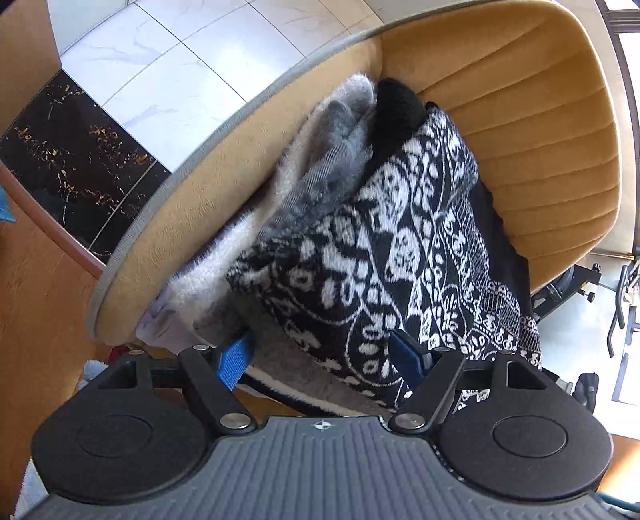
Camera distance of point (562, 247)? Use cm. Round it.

around 36 cm

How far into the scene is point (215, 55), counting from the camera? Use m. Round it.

around 0.66 m

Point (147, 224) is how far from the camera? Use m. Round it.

around 0.14 m

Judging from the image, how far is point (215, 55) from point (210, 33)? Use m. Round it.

around 0.09 m

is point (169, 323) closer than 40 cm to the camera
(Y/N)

Y

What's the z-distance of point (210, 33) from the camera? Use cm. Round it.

around 63 cm

